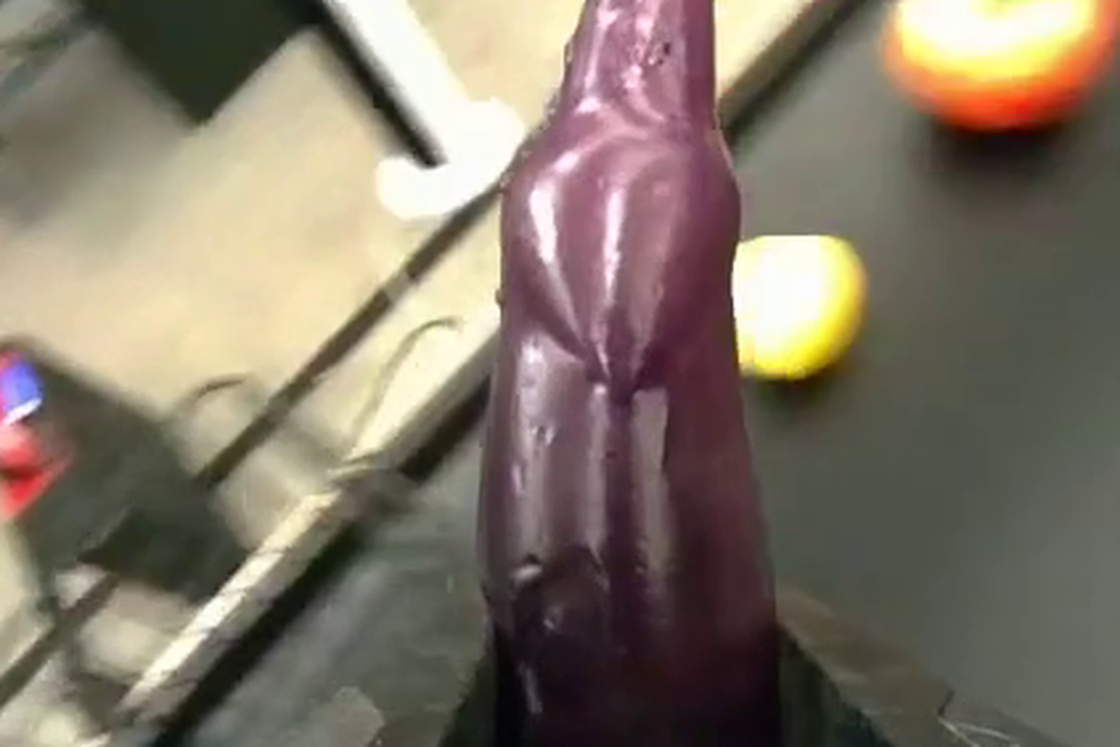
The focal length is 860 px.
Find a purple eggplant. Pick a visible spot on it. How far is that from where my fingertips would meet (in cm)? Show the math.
Where the fingertips would meet: at (630, 616), depth ≈ 11.0 cm
Purple eggplant: at (623, 536), depth ≈ 8.5 cm
Forward = object depth - fingertip depth = 8.5 - 11.0 = -2.5 cm
Right of the fingertips ≈ -0.3 cm
Down from the fingertips ≈ -1.2 cm
Straight-line distance = √(forward² + right² + down²) = √((-2.5)² + (-0.3)² + (-1.2)²) = 2.8 cm
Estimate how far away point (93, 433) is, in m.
1.492
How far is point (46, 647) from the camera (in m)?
1.731
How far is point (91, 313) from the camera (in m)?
2.248
